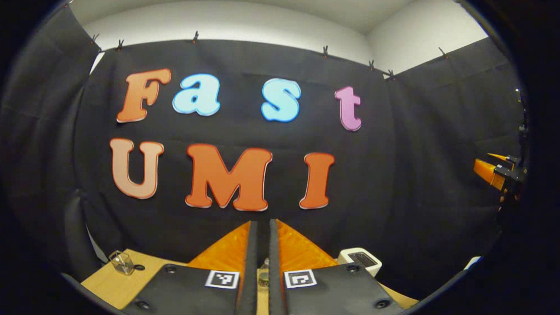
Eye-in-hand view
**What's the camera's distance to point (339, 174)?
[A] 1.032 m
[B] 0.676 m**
B

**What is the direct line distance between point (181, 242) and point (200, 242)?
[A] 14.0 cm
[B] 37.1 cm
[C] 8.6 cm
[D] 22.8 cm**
C

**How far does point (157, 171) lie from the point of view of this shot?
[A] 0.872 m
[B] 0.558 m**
B

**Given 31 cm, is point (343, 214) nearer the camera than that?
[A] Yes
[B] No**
B

